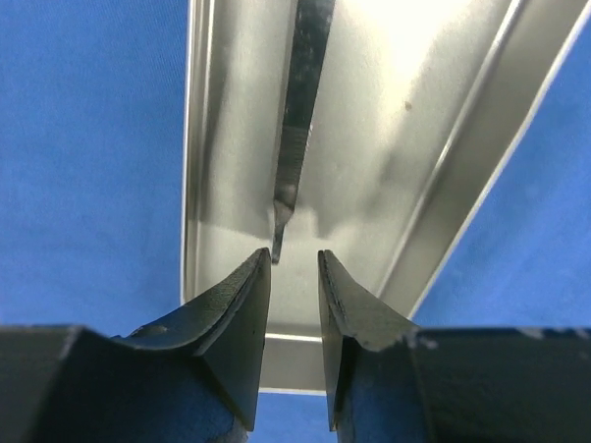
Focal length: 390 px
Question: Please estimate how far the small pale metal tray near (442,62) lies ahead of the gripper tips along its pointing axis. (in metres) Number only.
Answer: 0.030

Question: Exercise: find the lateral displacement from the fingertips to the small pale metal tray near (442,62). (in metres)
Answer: 0.046 right

